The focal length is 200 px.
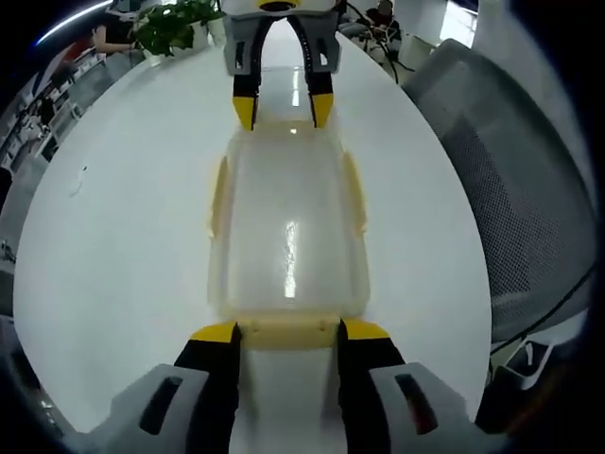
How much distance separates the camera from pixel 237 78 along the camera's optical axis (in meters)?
0.137

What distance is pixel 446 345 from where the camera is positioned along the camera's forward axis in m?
0.107

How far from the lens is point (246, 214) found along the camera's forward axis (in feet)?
0.500

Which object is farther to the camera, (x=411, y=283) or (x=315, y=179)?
(x=315, y=179)

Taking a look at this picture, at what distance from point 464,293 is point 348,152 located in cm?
17.4

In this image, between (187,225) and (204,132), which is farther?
(204,132)

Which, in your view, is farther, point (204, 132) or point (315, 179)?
point (204, 132)

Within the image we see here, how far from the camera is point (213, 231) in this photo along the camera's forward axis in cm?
14.6

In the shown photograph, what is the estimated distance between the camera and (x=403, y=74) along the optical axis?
0.851ft

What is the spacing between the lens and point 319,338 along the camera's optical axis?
0.109m

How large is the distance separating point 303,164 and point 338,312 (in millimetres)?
126

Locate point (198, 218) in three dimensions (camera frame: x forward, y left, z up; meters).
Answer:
(0.152, 0.084, 0.008)

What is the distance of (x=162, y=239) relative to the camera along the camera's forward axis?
14.4 cm

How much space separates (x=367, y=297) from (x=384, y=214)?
0.227ft

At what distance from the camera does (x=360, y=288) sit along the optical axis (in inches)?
5.12

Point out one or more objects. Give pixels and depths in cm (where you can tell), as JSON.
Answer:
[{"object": "grey mesh chair", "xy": [510, 189]}, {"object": "side latches", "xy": [352, 194], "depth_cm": 16.1}, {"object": "container", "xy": [288, 236], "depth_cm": 14.6}, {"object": "white desk", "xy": [123, 236]}]

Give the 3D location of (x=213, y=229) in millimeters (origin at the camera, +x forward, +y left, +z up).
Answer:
(147, 67, 0)

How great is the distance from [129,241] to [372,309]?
0.723 feet
